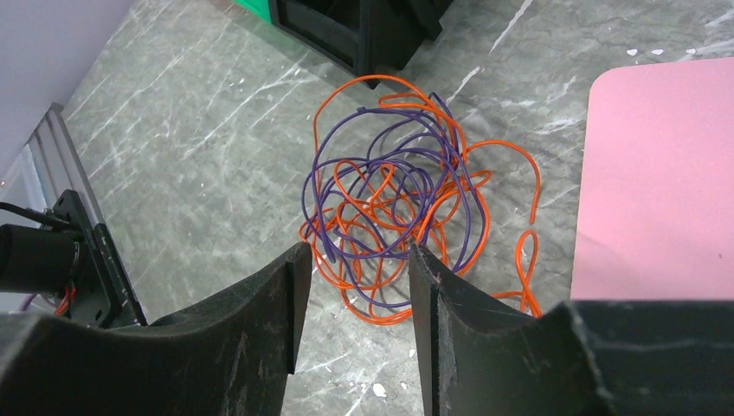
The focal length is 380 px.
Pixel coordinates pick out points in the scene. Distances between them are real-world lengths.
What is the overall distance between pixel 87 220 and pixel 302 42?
1.070ft

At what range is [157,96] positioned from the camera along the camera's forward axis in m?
0.412

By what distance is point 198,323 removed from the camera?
0.070 metres

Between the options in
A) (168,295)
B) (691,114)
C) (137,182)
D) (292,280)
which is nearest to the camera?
(292,280)

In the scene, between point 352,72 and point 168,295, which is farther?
point 168,295

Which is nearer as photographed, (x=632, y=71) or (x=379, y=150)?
(x=632, y=71)

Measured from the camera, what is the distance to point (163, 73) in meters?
0.420

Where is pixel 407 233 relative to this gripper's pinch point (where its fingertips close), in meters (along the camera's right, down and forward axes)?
(0.024, -0.004, 0.058)

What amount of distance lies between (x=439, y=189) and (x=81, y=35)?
0.576 m

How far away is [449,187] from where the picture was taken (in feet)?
0.700

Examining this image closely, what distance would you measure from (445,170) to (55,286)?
395 millimetres

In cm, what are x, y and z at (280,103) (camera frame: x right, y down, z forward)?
(-7.8, -8.6, 31.3)

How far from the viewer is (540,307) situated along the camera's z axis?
18.4 cm

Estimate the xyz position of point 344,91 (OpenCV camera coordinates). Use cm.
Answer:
(-2.2, -8.6, 28.3)

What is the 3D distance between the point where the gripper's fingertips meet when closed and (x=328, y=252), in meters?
0.074

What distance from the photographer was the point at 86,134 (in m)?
0.474

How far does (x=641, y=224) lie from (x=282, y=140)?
242 millimetres

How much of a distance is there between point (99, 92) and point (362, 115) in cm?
42.3

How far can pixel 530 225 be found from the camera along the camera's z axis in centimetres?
19.6

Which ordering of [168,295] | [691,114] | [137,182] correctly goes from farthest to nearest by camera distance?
1. [137,182]
2. [168,295]
3. [691,114]

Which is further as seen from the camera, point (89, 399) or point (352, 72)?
point (352, 72)

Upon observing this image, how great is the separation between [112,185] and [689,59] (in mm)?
501

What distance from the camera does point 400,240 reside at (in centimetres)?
21.2

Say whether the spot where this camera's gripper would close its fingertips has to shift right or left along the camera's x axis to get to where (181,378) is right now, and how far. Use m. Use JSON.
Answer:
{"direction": "left", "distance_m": 0.021}

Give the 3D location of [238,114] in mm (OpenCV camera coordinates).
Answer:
(-121, -82, 335)

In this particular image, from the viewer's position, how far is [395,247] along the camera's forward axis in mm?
226

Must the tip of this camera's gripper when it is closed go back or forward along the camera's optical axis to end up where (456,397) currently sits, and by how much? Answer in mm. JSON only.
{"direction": "back", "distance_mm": 83}
